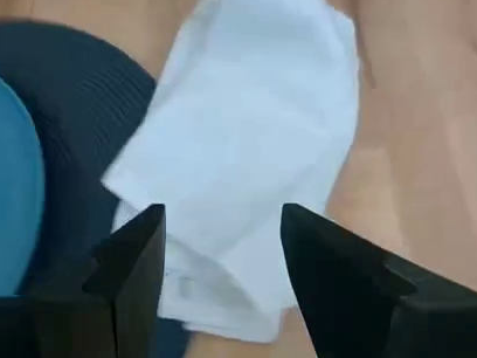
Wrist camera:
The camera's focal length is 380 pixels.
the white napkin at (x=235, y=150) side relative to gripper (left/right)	right
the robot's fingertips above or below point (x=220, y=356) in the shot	above
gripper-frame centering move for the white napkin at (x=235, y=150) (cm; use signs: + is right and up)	[2.2, -3.1]
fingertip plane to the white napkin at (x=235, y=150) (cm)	13.9
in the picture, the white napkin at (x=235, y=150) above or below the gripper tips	above
